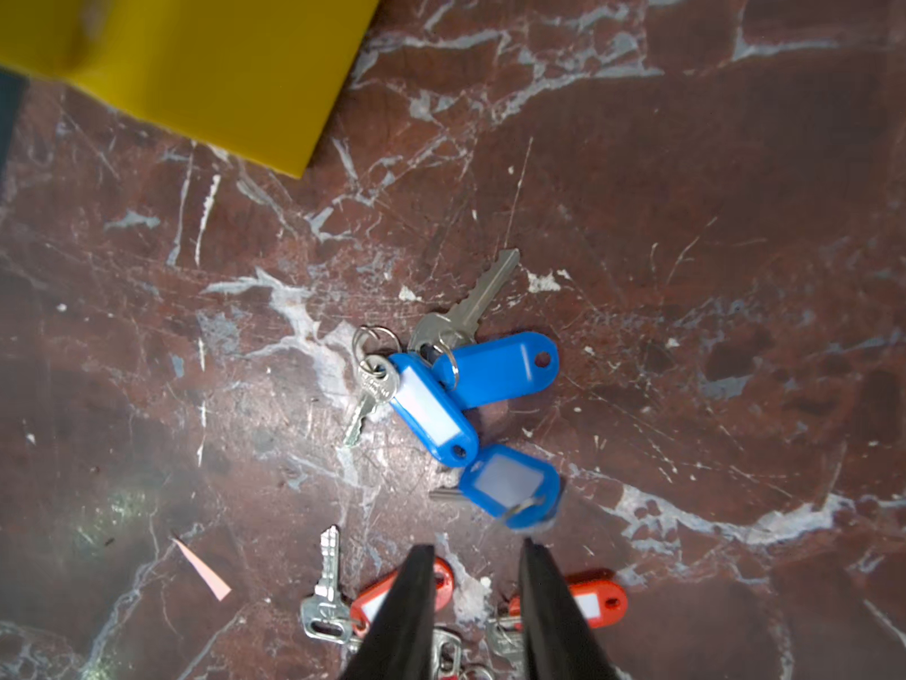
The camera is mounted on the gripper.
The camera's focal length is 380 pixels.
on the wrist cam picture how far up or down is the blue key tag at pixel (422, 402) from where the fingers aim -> 0.5 centimeters up
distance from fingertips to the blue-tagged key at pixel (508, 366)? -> 6.4 centimeters
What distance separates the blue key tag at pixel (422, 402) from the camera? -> 14.4 centimeters
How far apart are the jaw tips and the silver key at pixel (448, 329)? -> 7.4 centimeters
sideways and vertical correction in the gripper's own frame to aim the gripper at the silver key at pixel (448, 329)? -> 1.2 centimeters to the left, 2.8 centimeters up
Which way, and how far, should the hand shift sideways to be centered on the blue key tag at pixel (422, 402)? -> 2.2 centimeters to the left
